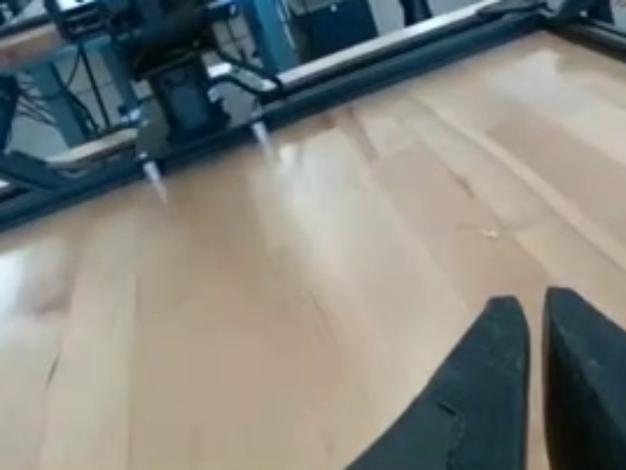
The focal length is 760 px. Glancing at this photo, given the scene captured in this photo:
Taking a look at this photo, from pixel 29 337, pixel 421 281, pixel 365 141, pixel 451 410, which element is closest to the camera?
pixel 451 410

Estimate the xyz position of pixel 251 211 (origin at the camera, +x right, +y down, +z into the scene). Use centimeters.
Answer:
(-4.3, -1.8, 58.0)

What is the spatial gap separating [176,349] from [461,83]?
1.173 feet

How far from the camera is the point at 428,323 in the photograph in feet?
1.286

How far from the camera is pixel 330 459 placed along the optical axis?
33.7cm

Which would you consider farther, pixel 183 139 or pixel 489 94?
pixel 183 139

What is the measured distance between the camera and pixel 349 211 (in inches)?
20.74

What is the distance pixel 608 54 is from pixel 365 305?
0.343m

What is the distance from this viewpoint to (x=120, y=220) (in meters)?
0.648

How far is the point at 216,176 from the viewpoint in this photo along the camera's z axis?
66.1cm

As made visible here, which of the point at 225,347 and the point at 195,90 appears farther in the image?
the point at 195,90

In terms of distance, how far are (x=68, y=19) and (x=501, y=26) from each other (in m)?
0.392

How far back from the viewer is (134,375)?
449 millimetres

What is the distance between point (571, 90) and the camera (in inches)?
22.61

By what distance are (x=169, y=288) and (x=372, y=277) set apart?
0.148 m

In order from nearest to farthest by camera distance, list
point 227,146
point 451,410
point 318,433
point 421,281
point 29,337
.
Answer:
point 451,410, point 318,433, point 421,281, point 29,337, point 227,146

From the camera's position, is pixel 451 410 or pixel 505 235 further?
pixel 505 235

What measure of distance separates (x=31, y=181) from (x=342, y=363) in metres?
0.452

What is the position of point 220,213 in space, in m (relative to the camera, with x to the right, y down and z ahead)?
(-0.067, -0.016, 0.597)

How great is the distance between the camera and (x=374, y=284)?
442mm

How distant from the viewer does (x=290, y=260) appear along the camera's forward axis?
49.8 cm

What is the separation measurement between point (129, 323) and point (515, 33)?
46.7 cm

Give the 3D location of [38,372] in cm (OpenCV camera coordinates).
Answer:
(-15.9, 8.1, 48.6)
